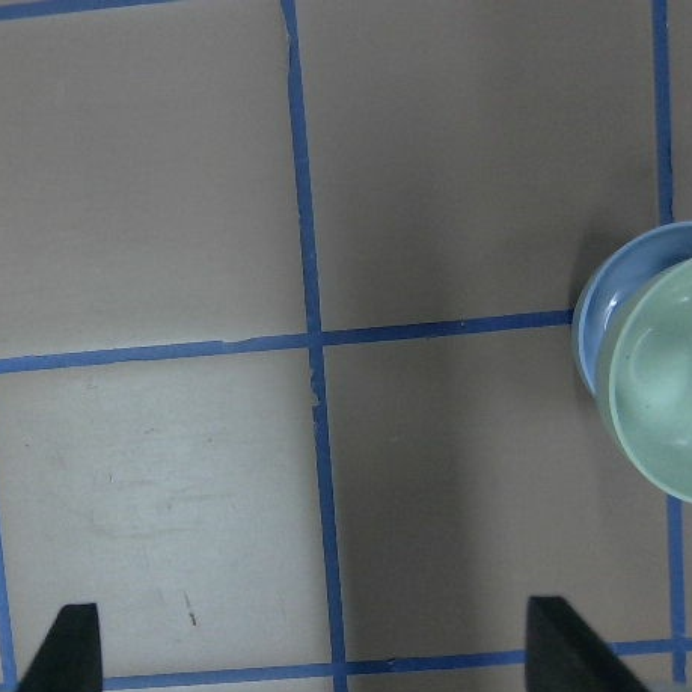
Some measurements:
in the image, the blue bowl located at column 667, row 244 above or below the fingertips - above
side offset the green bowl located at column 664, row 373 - 26 cm right
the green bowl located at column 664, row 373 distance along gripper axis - 31 cm
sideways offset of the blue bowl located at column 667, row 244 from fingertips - 24 cm right
